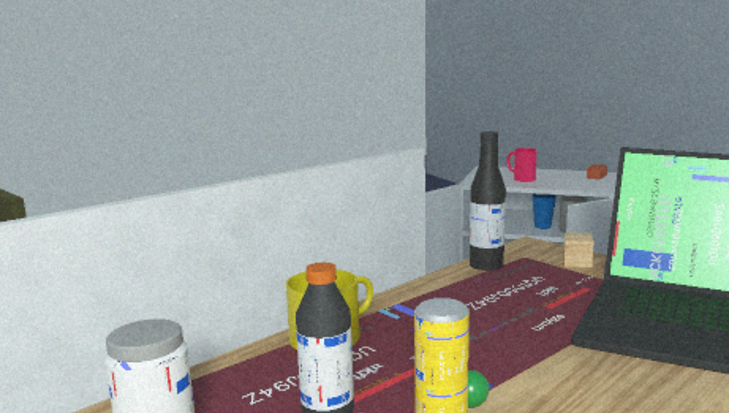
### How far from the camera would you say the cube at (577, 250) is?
112.1 centimeters

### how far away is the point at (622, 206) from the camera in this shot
102.4 centimeters

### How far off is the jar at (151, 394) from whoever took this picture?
61.9 centimeters

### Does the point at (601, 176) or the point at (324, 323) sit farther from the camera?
the point at (601, 176)

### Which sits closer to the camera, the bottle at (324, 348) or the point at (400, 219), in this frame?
the bottle at (324, 348)

